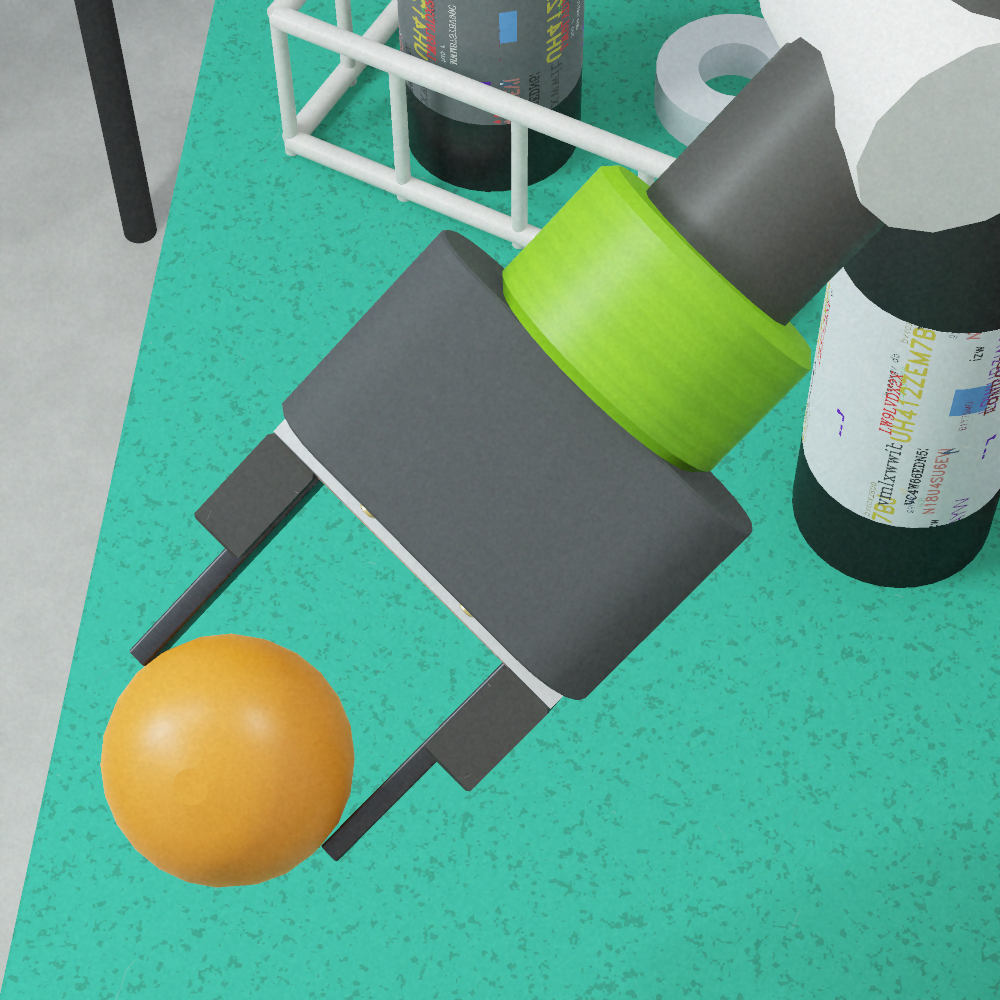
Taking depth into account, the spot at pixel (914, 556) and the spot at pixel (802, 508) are 2 inches apart.
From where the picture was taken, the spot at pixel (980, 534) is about 33 inches away.
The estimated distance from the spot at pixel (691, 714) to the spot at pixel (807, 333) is 7 inches.
